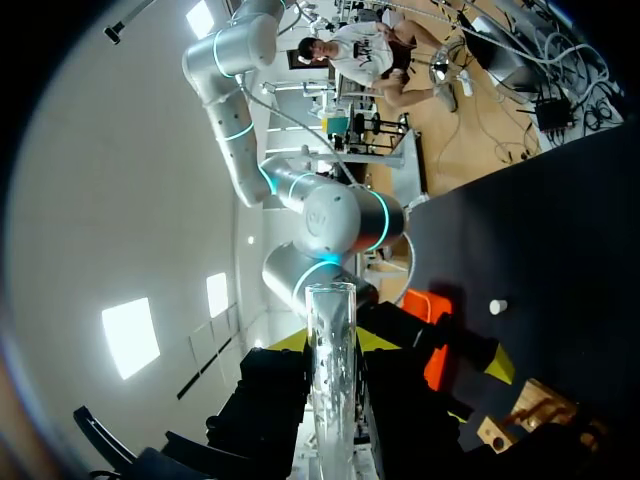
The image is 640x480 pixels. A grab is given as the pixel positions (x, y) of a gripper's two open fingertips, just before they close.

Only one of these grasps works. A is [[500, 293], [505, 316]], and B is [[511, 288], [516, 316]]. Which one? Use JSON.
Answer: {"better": "A", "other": "misses"}

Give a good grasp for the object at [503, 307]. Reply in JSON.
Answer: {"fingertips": [[500, 292], [503, 318]]}

